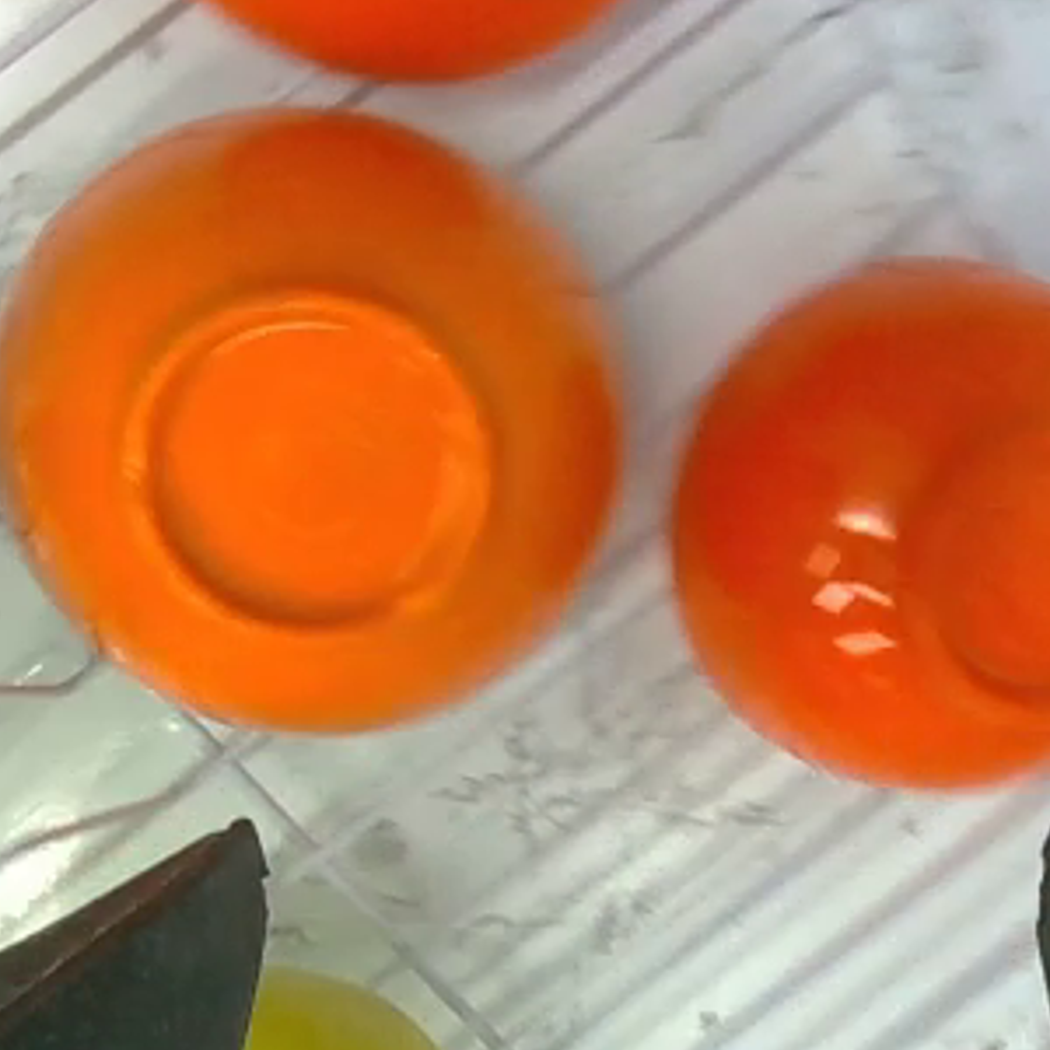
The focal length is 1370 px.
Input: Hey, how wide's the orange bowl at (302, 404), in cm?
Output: 10.4 centimeters
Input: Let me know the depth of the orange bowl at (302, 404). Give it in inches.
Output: 8.2 inches
